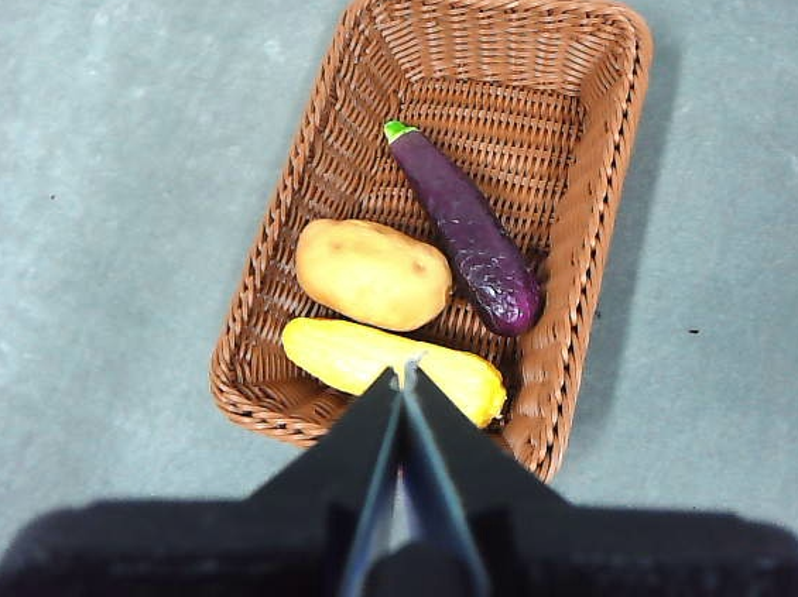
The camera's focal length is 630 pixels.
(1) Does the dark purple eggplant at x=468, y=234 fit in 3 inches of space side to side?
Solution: Yep
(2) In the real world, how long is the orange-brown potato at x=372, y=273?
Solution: Approximately 3.6 inches
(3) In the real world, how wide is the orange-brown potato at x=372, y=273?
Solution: Approximately 2.2 inches
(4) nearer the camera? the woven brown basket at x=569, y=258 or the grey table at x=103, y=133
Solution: The woven brown basket
